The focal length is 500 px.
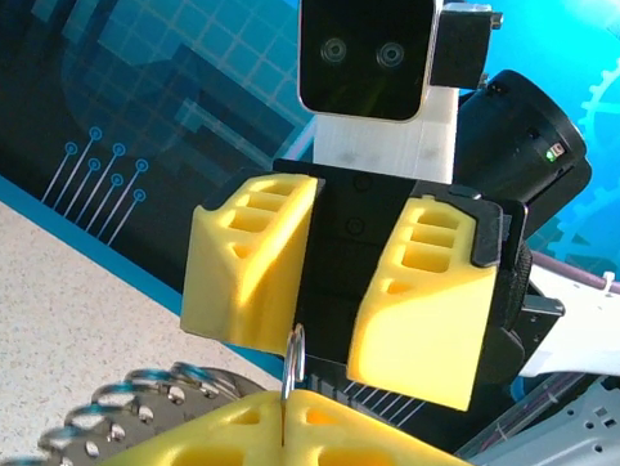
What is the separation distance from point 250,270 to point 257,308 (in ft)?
0.035

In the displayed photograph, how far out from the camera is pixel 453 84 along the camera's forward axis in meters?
0.165

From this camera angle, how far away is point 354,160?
0.607ft

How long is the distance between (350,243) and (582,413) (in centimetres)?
36.3

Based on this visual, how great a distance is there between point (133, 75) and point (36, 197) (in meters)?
0.234

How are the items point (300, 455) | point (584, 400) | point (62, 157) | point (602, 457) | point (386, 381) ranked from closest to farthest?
point (300, 455), point (386, 381), point (602, 457), point (584, 400), point (62, 157)

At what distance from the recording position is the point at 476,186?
0.233 metres

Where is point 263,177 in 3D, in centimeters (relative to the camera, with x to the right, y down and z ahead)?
(-1.5, -1.7, 15.4)

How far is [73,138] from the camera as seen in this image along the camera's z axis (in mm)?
654

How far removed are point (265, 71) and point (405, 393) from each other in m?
0.565

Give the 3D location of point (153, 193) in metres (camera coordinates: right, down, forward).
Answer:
(-0.217, -0.054, 0.681)

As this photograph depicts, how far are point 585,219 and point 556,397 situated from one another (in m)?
0.257

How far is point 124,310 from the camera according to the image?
61.7cm

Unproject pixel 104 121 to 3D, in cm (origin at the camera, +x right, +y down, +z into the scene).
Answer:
(-27.1, -14.7, 64.4)

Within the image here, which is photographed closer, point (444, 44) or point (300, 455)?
point (300, 455)

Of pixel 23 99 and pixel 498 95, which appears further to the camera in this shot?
pixel 23 99

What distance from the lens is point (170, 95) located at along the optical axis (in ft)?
2.062

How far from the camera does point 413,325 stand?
10.1 cm

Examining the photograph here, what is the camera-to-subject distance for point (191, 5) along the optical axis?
1.924 ft

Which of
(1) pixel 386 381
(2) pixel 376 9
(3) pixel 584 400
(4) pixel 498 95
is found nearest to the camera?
(1) pixel 386 381

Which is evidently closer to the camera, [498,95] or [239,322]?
[239,322]

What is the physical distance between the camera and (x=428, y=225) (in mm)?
131

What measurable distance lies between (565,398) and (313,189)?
0.712 meters
